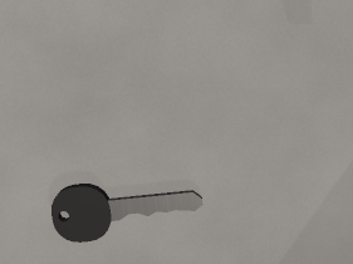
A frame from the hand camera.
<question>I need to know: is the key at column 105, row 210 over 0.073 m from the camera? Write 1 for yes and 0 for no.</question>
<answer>1</answer>
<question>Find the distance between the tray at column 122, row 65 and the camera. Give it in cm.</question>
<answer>15.5</answer>
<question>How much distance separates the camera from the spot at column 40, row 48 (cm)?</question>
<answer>15.4</answer>
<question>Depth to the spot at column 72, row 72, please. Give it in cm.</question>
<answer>15.6</answer>
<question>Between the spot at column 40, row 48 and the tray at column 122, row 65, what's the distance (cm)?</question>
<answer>2.9</answer>
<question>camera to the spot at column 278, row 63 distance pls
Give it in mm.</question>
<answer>153</answer>
